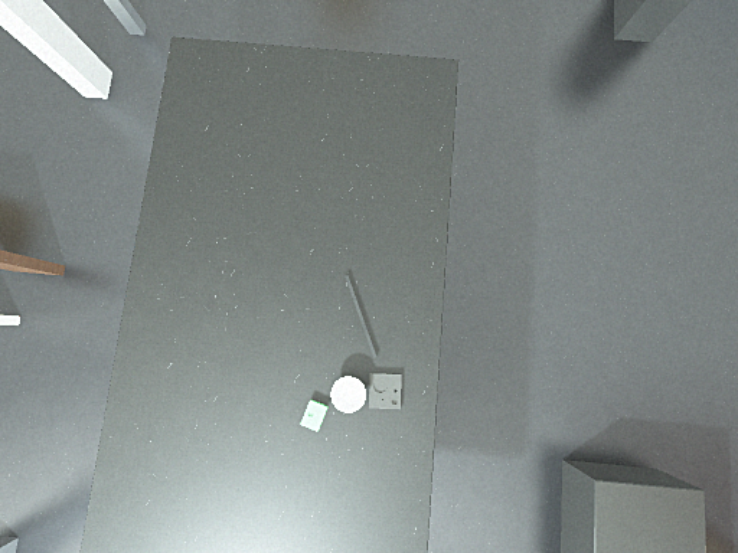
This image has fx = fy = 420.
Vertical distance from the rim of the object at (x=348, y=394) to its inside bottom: 3.1 centimetres
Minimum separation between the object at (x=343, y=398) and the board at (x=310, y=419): 2.9 centimetres
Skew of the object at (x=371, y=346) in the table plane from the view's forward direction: 19 deg
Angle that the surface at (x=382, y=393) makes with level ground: 4 deg
